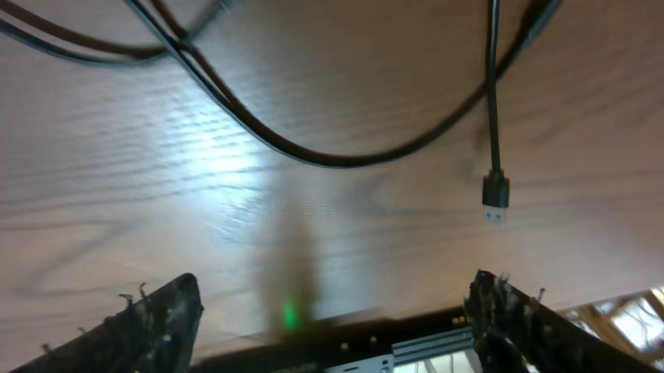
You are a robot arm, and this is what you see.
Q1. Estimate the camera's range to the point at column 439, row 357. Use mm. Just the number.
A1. 352

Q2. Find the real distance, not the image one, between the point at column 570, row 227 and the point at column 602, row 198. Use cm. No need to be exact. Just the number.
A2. 4

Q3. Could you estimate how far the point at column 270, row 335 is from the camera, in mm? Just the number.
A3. 322

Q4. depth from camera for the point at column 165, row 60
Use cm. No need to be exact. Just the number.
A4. 16

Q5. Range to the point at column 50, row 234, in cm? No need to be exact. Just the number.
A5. 20

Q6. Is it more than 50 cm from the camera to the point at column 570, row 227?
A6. No.

